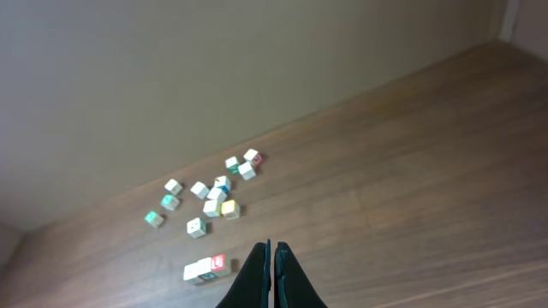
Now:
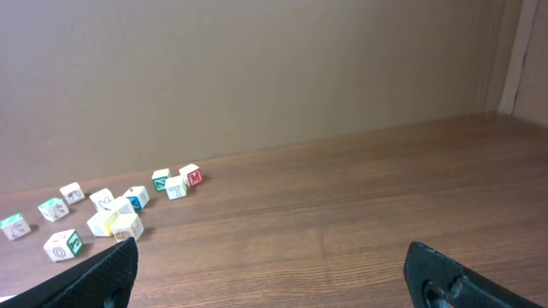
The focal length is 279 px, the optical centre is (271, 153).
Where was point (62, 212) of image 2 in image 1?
[175, 203]
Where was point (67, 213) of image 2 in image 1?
[178, 202]
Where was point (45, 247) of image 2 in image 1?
[189, 232]
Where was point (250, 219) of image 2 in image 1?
[308, 189]
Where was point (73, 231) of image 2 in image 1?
[199, 218]
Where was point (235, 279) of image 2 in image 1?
[312, 233]
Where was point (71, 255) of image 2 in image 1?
[203, 233]
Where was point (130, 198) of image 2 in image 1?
[220, 187]
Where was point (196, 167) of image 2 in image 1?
[255, 152]
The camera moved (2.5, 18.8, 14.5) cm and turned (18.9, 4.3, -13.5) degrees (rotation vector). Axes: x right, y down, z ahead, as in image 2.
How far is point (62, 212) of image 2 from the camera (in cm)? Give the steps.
In image 1: (175, 203)
Lens distortion: small
With the camera's turn undone = (175, 203) rotated by (-18.9, -4.3, 13.5) degrees = (116, 279)
Disparity in y = 279 - 212 = 67 px
Pixels from centre = 279 - 153 = 126 px
Depth = (focal length * move down - pixels from centre * move ahead) / disparity = (279 * 18.8 - 126 * 14.5) / 67 = (5245.2 - 1827) / 67 = 3418.2 / 67 = 51.0 cm
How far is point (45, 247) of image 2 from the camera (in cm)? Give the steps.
In image 1: (189, 232)
Lens distortion: small
With the camera's turn undone = (189, 232) rotated by (-18.9, -4.3, 13.5) degrees = (119, 319)
Disparity in x = 119 - 45 = 74 px
Pixels from centre = 119 - 271 = -152 px
Depth = (focal length * move right - pixels from centre * move ahead) / disparity = (279 * 2.5 - (-152) * 14.5) / 74 = (697.5 - (-2204)) / 74 = 2901.5 / 74 = 39.2 cm
